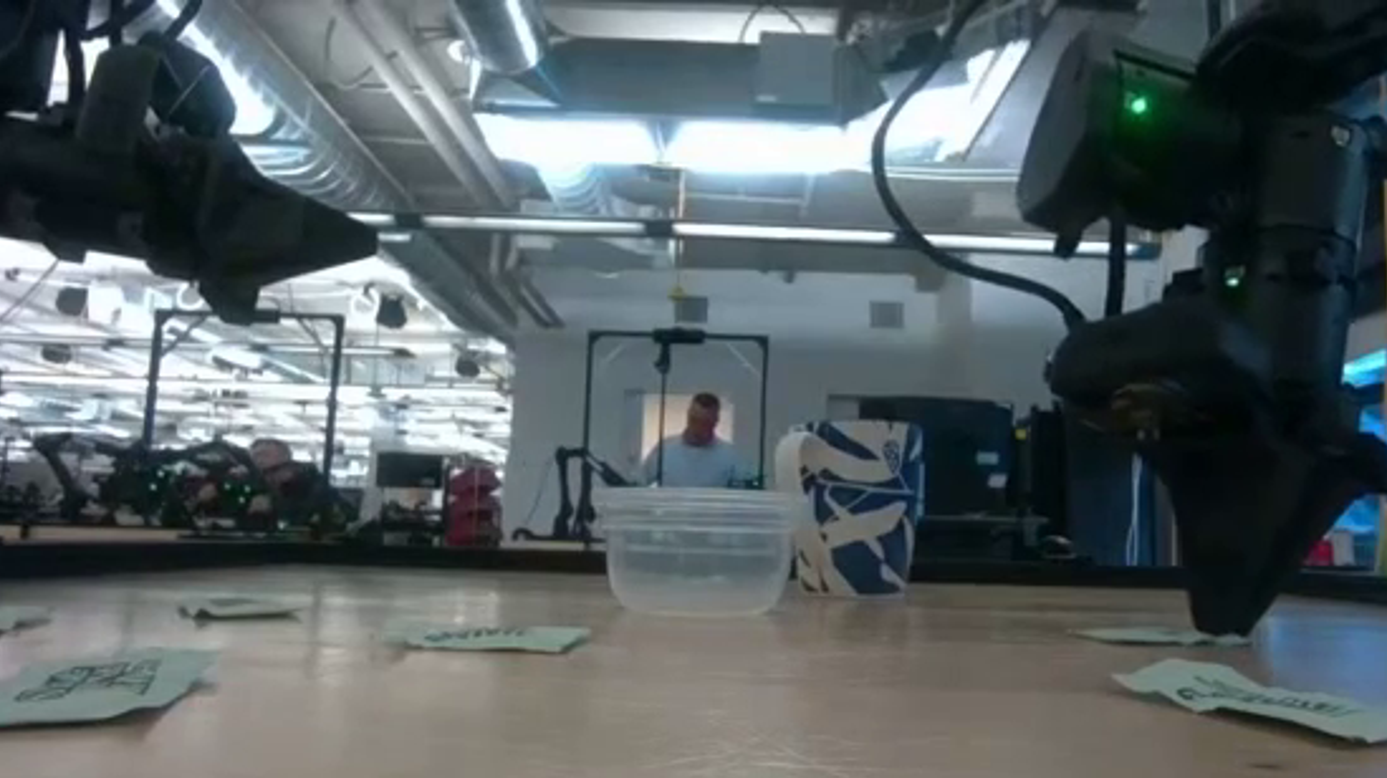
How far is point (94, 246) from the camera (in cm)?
39.7
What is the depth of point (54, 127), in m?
0.38
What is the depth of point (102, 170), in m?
0.33
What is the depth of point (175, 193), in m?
0.38
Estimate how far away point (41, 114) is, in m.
0.38
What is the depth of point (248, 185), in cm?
40.6
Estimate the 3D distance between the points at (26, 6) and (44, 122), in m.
0.06
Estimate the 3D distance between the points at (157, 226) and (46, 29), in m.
0.10
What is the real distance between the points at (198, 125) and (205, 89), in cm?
1.9
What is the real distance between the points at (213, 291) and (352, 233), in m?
0.11
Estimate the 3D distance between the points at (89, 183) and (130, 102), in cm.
7.6
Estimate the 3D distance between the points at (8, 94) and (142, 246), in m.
0.10
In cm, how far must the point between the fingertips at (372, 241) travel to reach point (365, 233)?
0.8
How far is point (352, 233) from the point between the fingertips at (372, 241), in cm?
1.2
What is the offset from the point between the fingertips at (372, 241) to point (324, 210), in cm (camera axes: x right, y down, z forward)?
-1.7, -1.1, -1.6
